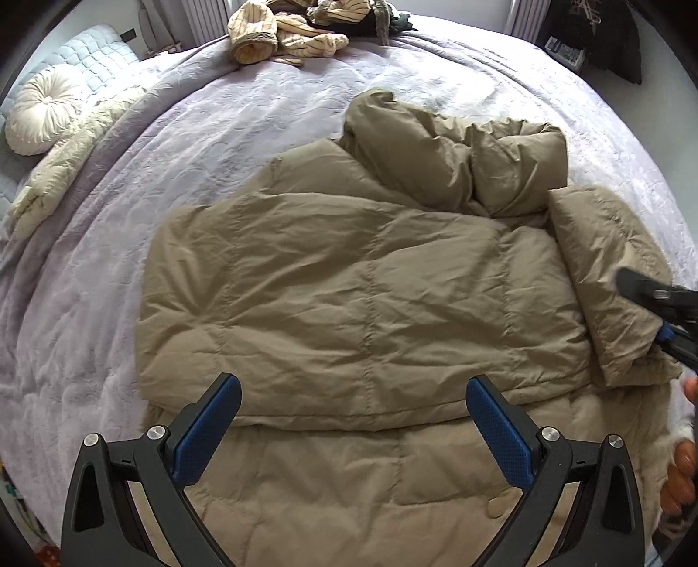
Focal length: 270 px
[request] Next: point 462,192 or point 338,505, which is closer to the camera? Answer in a sentence.
[reply] I'd say point 338,505.
[request] I'd like to know which is nearer the camera: point 164,223 or point 407,324. Answer in a sentence.
[reply] Point 407,324 is closer.
[request] Depth estimate for point 236,277, please. In centimetres, please. Tell me briefly.
[reply] Around 17.3cm.
[request] Give me the depth of point 219,474. In centimetres, please. Tell me briefly.
[reply] Somewhere near 13.7cm.
[request] Distance from camera to point 226,97: does it exceed 83cm? Reply YES or NO.
[reply] NO
[request] what is distance between point 338,505 and point 407,324
In centimetres, please. Tell me briefly.
[reply] Around 12.1cm, point to point.
